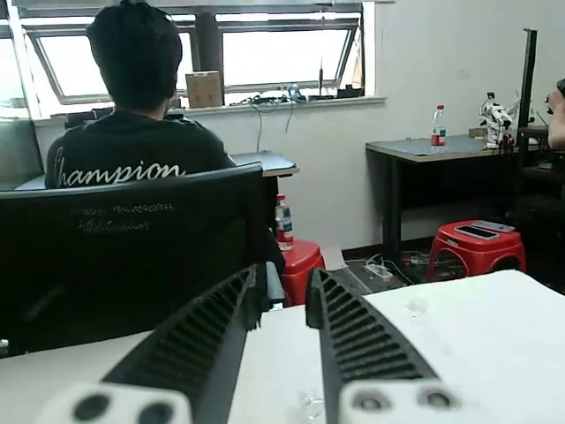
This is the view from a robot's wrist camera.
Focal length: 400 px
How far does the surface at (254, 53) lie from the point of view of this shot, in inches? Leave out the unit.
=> 84.4
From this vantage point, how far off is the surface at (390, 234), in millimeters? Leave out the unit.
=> 2294
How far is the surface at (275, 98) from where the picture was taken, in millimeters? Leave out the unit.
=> 2138
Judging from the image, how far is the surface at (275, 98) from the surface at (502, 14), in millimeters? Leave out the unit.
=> 1357
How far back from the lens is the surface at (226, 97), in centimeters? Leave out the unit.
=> 216.1
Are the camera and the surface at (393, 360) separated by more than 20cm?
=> Nope.
